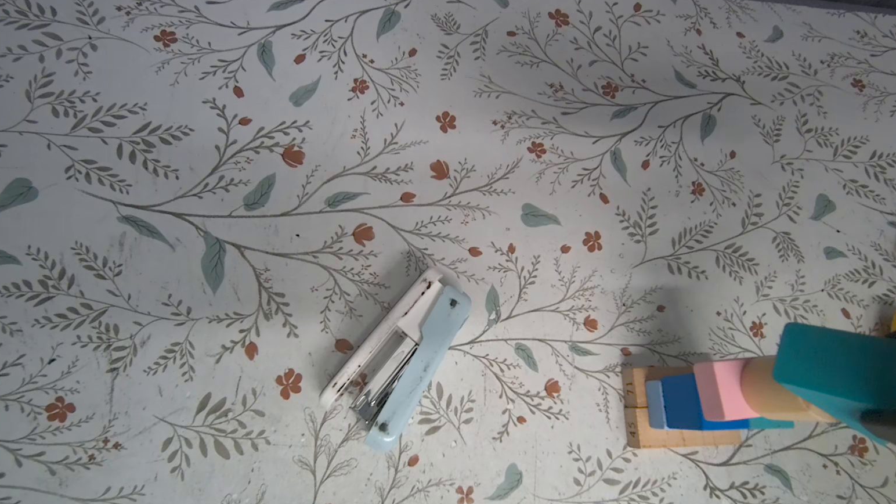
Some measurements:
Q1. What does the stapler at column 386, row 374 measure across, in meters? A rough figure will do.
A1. ~0.04 m

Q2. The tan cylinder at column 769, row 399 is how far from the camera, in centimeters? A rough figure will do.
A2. ~19 cm

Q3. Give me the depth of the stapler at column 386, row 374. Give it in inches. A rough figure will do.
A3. ~9 in

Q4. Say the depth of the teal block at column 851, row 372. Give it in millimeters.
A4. ~162 mm

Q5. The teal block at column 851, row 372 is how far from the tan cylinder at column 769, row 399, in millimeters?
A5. ~36 mm

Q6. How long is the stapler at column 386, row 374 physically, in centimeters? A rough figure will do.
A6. ~9 cm

